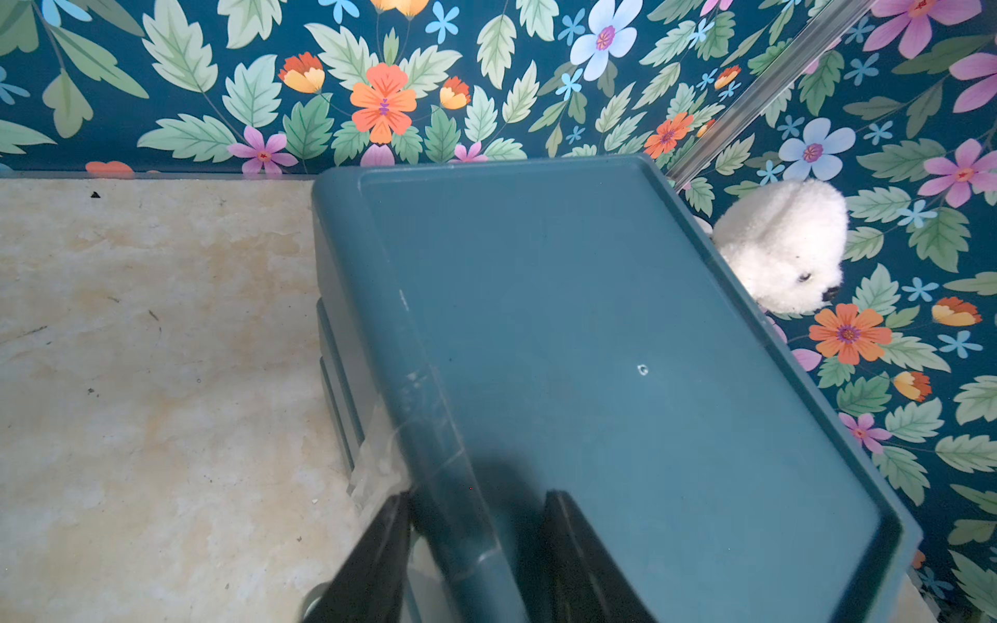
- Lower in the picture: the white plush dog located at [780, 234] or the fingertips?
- the fingertips
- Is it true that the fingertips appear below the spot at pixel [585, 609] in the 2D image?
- no
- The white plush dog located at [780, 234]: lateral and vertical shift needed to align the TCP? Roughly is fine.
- 28 cm right, 0 cm up
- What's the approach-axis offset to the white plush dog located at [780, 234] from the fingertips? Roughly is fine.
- approximately 26 cm
